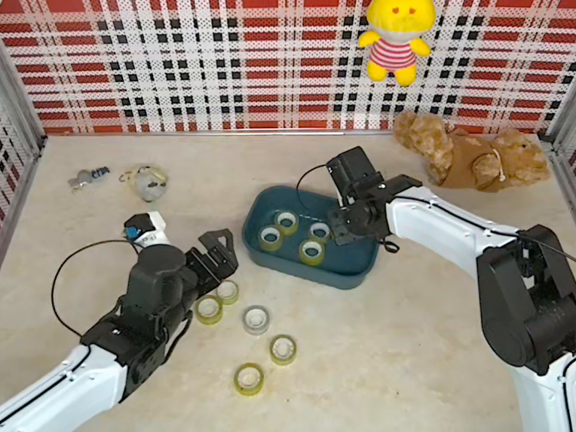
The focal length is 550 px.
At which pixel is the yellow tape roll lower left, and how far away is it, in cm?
(248, 380), 89.0 cm
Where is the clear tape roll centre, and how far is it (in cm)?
(255, 319), 95.3 cm
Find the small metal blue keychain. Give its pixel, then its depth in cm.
(84, 178), 114.5 cm
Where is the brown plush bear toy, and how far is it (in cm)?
(451, 160), 107.9 cm
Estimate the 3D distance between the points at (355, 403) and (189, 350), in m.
0.283
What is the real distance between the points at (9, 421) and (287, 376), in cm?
49.6
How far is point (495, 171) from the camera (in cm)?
102.9
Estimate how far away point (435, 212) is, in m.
0.675
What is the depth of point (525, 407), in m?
0.623
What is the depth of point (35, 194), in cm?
115.7
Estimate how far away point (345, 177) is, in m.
0.835
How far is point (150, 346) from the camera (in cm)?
63.2
